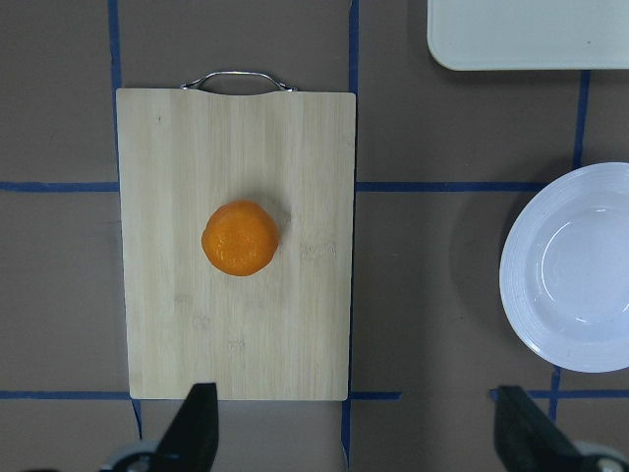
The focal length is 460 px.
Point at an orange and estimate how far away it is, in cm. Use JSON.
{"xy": [241, 235], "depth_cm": 42.0}
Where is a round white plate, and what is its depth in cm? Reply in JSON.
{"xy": [564, 265], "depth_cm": 49.9}
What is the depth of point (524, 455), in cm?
12.7
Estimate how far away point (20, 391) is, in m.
0.521
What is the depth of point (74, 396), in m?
0.523
